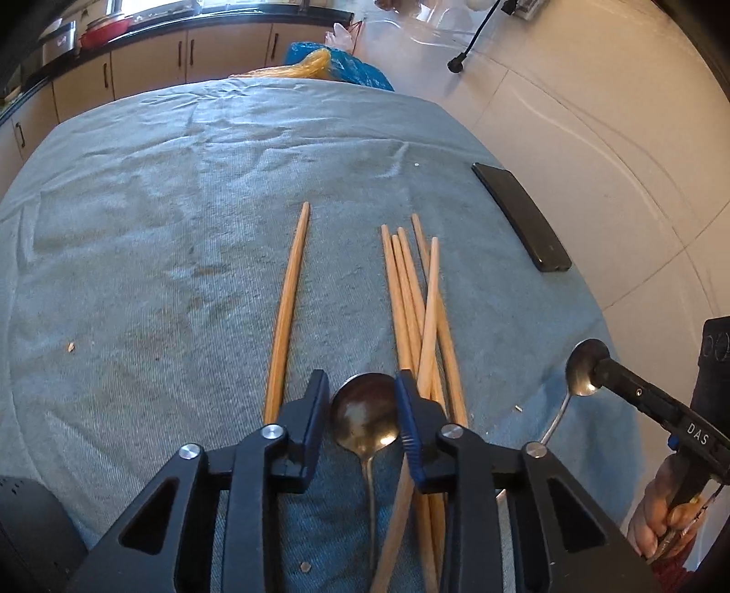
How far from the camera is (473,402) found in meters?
0.150

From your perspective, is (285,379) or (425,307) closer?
(285,379)

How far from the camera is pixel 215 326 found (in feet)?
0.419

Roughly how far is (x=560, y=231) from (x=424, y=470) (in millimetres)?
481

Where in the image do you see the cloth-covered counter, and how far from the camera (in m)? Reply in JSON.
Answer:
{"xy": [160, 274], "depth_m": 0.129}

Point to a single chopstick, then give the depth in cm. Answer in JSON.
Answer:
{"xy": [288, 315], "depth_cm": 13.9}

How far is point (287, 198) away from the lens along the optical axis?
18.5 centimetres

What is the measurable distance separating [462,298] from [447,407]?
79 millimetres

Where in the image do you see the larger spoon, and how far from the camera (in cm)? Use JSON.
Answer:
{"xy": [365, 418], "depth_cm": 11.6}

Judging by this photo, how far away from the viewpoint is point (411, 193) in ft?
0.759

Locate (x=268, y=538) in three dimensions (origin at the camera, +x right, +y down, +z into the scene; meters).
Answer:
(-0.019, 0.048, 0.040)

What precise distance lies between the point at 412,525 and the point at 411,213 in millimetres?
213

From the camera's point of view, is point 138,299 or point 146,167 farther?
point 146,167

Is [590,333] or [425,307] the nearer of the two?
[425,307]

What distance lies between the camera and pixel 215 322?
12.9 centimetres

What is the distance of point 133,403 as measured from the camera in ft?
0.310

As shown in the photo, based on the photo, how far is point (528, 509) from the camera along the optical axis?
0.154ft

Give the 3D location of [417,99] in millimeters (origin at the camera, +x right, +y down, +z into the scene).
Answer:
(101, -378, 406)

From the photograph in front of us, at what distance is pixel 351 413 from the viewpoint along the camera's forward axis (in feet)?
0.384

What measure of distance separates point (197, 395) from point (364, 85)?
0.820m
